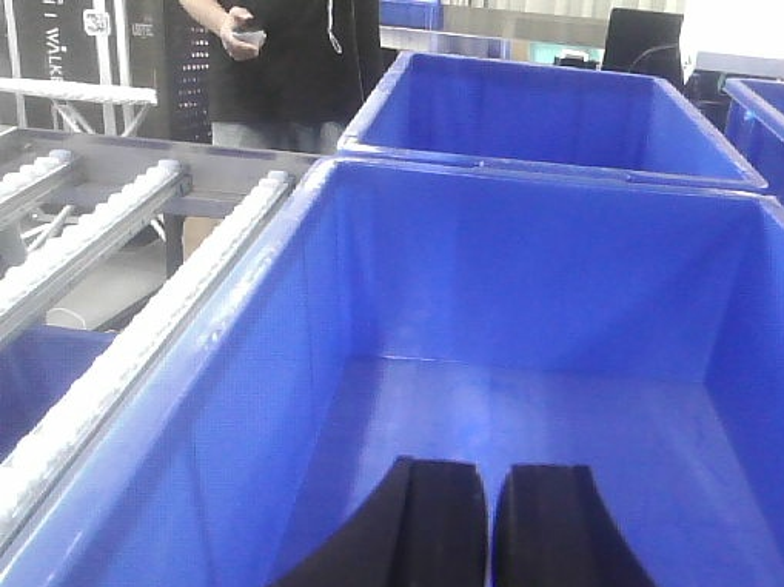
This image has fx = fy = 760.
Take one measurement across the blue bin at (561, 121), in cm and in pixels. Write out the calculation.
True size ≈ 34.4 cm
Edge pixels: (366, 102), (725, 137)
Size in the image = √((725 - 366)² + (137 - 102)²) = 361 px
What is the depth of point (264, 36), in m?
1.646
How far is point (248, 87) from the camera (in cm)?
169.4
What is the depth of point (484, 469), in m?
0.523
